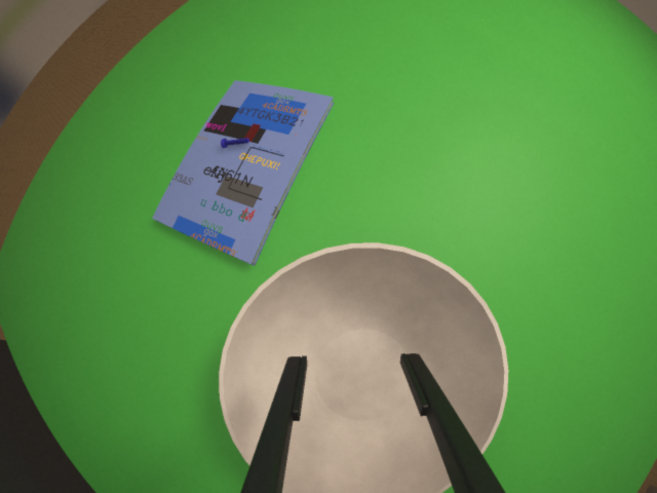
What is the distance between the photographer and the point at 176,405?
213 millimetres

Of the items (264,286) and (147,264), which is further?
(147,264)

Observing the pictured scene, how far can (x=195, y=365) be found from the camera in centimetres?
22.1

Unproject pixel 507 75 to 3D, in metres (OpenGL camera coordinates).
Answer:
(0.217, 0.207, -0.264)

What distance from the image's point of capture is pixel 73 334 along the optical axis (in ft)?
0.784

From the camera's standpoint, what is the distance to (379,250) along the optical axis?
0.171 meters

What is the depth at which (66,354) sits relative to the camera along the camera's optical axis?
0.767 feet

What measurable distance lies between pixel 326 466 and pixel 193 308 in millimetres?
169

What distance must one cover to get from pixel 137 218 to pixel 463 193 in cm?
32.3

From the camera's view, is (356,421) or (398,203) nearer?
(356,421)

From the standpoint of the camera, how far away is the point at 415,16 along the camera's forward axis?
0.986 feet

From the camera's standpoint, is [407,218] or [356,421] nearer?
[356,421]

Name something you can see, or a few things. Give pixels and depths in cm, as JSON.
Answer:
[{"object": "bowl", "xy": [360, 367], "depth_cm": 20.6}, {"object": "book", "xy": [246, 175], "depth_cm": 24.8}, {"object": "bolt", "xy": [233, 142], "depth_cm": 25.1}]

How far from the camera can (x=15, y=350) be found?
0.243 metres

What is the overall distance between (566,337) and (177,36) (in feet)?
2.117

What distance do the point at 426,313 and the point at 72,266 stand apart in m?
0.389

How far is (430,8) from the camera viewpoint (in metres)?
0.305

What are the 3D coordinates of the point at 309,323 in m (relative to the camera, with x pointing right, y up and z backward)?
(-0.014, -0.056, -0.208)
